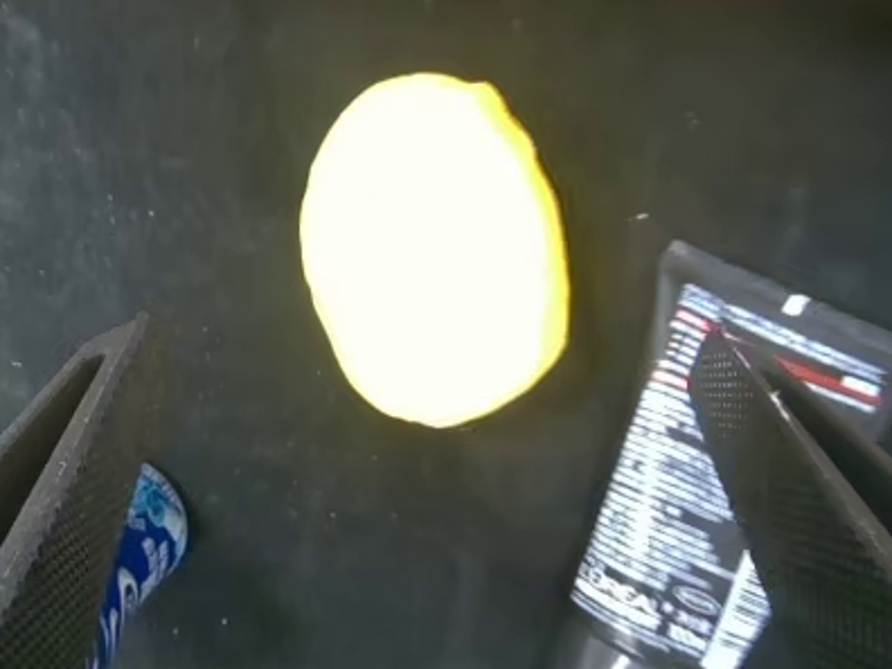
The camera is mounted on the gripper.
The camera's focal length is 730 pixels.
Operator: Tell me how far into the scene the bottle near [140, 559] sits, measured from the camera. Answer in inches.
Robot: 8.1 in.
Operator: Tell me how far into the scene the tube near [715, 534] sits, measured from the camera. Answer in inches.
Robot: 7.2 in.
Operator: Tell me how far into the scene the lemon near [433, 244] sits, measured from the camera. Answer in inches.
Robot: 5.9 in.
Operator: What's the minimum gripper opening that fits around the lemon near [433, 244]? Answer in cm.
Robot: 5.7 cm.
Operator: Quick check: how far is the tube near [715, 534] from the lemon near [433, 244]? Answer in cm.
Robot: 10.5 cm.
